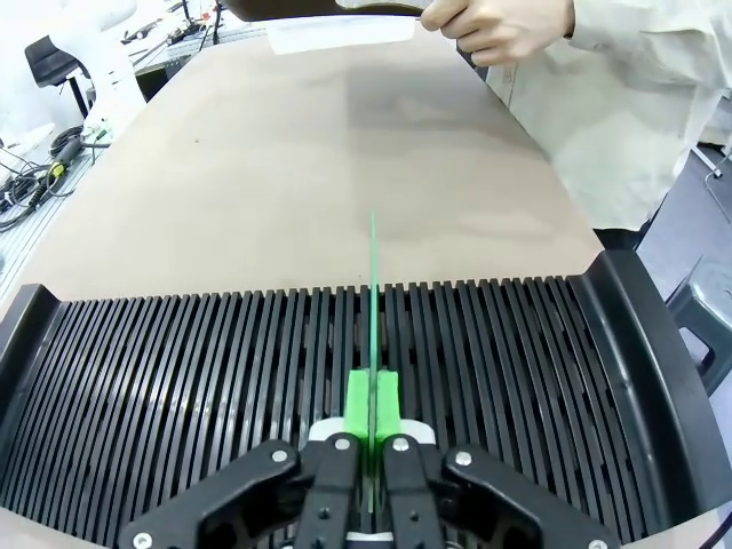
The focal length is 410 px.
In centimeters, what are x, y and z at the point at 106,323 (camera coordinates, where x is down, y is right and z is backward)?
(2.7, -19.2, -25.9)

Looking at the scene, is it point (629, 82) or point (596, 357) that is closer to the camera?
point (596, 357)

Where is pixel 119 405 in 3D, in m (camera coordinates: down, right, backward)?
(0.074, -0.153, -0.214)

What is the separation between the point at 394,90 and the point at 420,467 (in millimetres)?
554

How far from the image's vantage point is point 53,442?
0.195 meters

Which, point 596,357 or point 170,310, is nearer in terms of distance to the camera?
point 596,357

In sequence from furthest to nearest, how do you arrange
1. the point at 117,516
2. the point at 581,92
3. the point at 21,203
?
the point at 21,203
the point at 581,92
the point at 117,516

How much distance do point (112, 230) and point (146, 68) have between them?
2.013m

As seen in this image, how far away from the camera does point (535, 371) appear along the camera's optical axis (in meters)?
0.217

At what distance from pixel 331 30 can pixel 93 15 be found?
56.6cm

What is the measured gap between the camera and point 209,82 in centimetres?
66.7

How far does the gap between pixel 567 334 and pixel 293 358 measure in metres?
0.169

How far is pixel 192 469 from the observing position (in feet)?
0.613

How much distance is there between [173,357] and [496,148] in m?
0.377

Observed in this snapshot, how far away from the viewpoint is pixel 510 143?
1.390 feet

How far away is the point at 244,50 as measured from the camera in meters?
0.804

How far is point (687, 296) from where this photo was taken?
85.3 cm

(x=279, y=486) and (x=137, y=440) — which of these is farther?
(x=137, y=440)

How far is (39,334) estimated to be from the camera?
0.251 metres

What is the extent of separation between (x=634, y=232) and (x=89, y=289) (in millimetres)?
655

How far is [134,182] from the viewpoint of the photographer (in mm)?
437

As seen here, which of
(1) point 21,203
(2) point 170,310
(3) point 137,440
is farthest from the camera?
(1) point 21,203

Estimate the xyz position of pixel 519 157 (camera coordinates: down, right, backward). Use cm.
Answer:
(-13.8, 16.5, -40.2)
